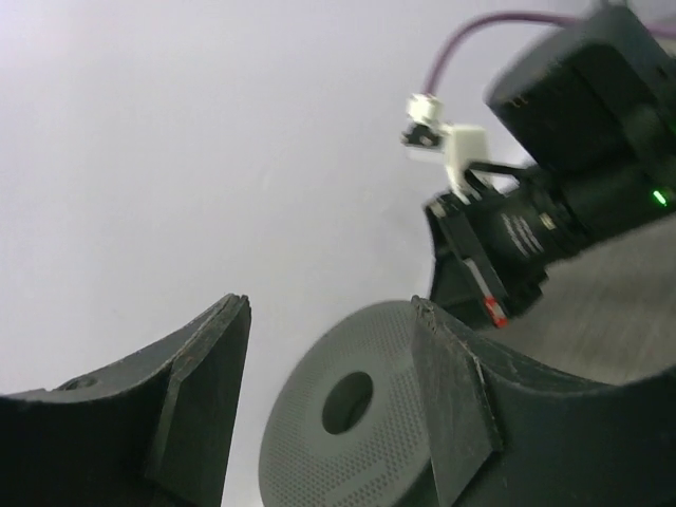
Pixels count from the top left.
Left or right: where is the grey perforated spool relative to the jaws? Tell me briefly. Aligning the TCP with the grey perforated spool requires a shift to the right.
